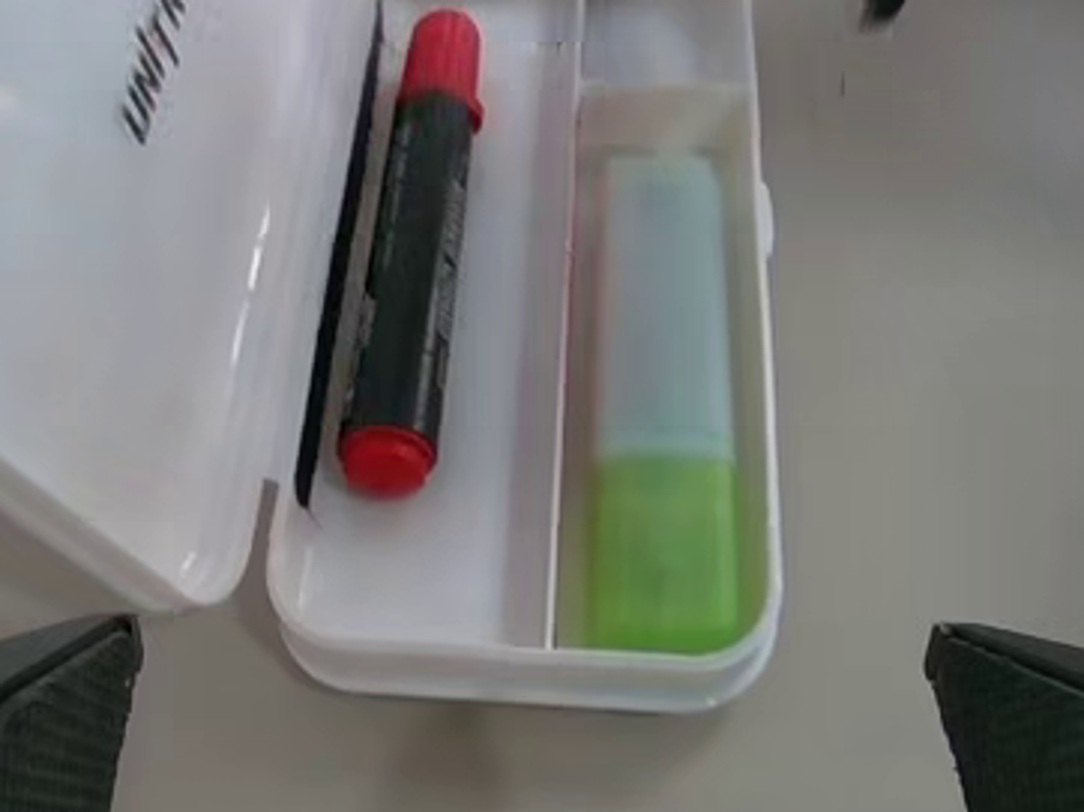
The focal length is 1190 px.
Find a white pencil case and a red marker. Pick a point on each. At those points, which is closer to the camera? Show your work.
White pencil case: at (519, 654), depth ≈ 20.0 cm
Red marker: at (408, 244), depth ≈ 23.5 cm
Comparison: 20.0 < 23.5
Closer to the camera: white pencil case
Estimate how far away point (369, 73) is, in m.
0.259
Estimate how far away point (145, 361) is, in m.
0.186
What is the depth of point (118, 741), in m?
0.100
